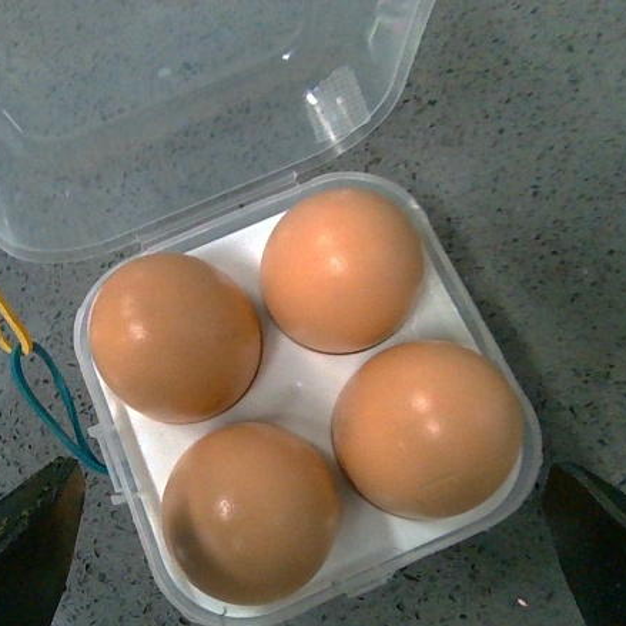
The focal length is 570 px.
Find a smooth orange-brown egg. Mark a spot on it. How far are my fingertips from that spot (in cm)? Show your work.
Where the fingertips would meet: pixel (302, 476), depth ~ 10.0 cm
Smooth orange-brown egg: pixel (250, 511), depth ~ 11.8 cm
Ahead = object depth - fingertip depth = 11.8 - 10.0 = 1.8 cm
Right of the fingertips ~ -0.9 cm
Down from the fingertips ~ 1.1 cm
Straight-line distance = sqrt(ahead**2 + right**2 + down**2) = sqrt(1.8**2 + (-0.9)**2 + 1.1**2) = 2.3 cm
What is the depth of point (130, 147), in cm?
21.6
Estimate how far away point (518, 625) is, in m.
0.156
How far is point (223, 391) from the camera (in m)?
0.137
